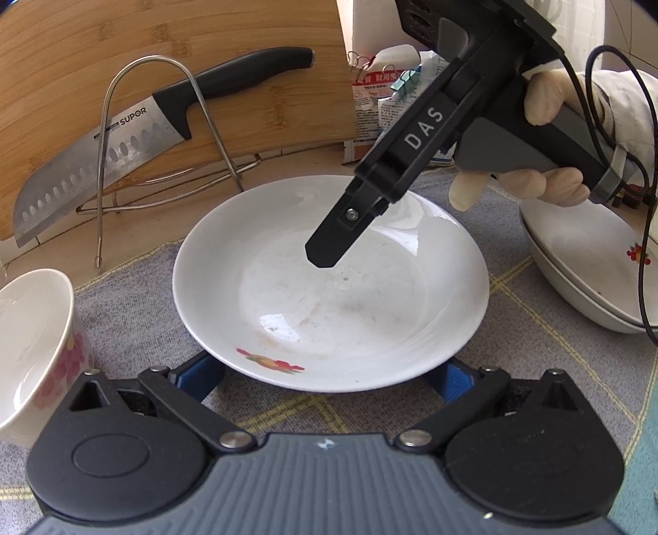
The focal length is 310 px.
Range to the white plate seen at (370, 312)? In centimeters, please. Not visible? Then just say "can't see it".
~17.0 cm.
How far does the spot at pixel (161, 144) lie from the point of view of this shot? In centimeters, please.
~19.4 cm.
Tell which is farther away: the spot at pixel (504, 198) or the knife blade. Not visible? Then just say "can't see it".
The spot at pixel (504, 198).
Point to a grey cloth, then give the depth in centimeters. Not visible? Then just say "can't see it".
(534, 362), 14.5 cm
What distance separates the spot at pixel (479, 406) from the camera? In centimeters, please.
~7.1 cm.
